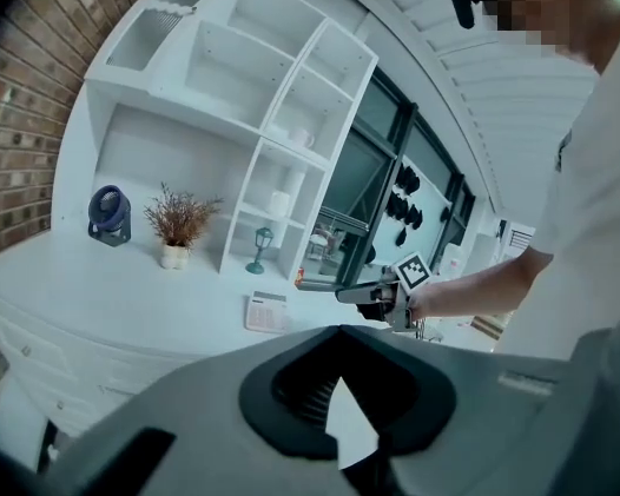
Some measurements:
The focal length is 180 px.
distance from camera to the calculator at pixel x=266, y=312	19.3 inches
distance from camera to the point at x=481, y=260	97.3 inches
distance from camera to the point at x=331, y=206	60.9 inches
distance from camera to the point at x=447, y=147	73.7 inches
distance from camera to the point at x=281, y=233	37.3 inches
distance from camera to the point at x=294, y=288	28.3 inches
